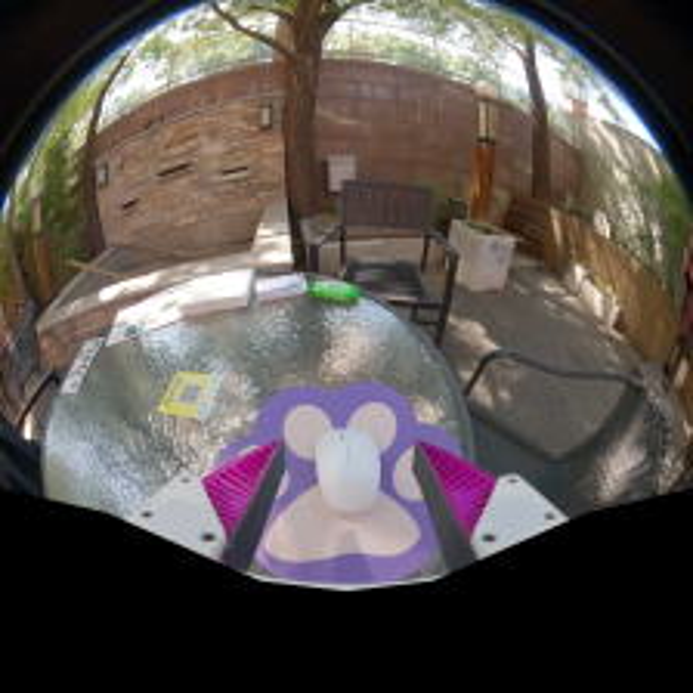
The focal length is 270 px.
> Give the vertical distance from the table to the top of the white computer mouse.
5.1 centimeters
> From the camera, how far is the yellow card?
33.8 centimeters
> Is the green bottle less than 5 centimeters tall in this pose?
yep
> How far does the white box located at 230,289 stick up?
2.8 centimeters
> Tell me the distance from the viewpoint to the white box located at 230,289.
51.2 centimeters
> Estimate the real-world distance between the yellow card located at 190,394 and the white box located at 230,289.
25.5 centimeters
